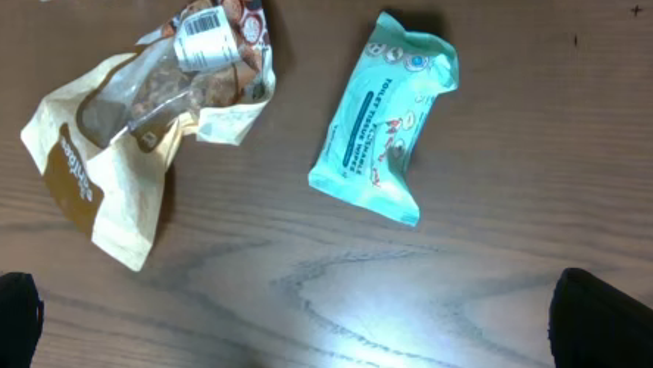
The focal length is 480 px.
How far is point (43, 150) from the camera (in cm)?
37.7
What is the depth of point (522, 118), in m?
0.311
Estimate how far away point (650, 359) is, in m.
0.066
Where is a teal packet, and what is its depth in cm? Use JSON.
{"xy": [406, 66], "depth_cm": 28.1}
